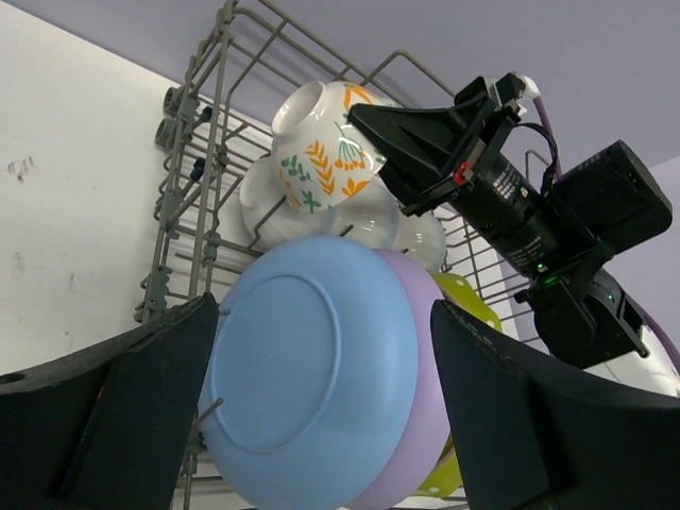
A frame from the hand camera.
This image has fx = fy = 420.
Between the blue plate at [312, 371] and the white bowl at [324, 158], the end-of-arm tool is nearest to the blue plate.
